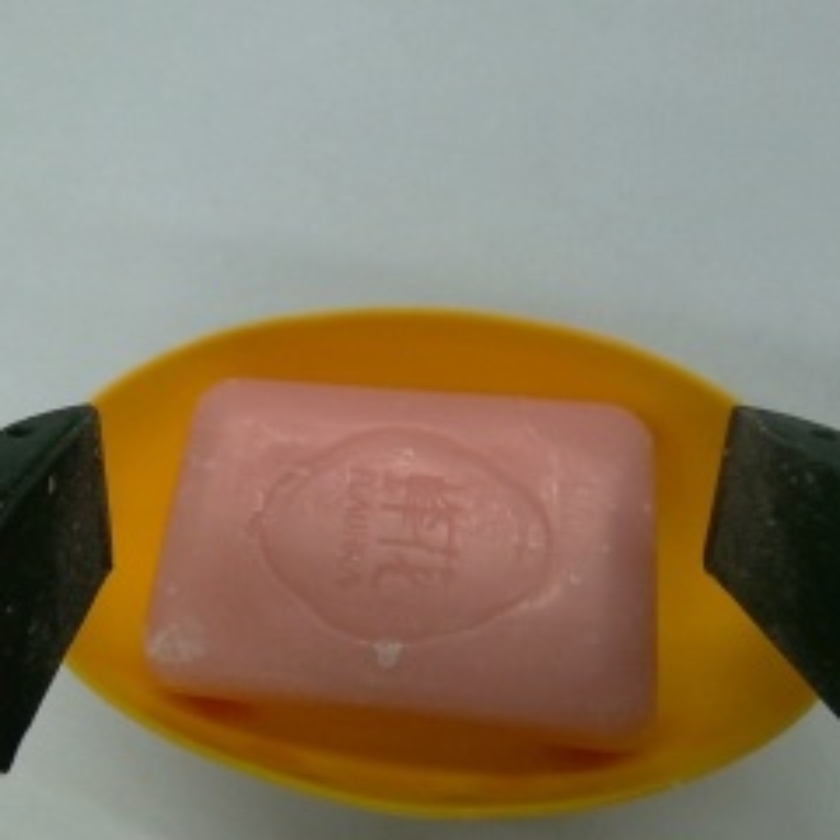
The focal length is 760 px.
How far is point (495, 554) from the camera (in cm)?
11.3
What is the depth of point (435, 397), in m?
0.124
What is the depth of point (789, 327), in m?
0.179
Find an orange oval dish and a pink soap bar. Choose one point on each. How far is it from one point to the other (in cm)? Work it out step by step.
Orange oval dish: pixel (390, 761), depth ~ 11.3 cm
Pink soap bar: pixel (404, 568), depth ~ 11.3 cm
Offset in the image plane ~ 2.9 cm
Depth offset = 11.3 - 11.3 = 0.0 cm
Total distance = sqrt(offset in the image plane**2 + depth offset**2) = sqrt(2.9**2 + 0.0**2) = 2.9 cm
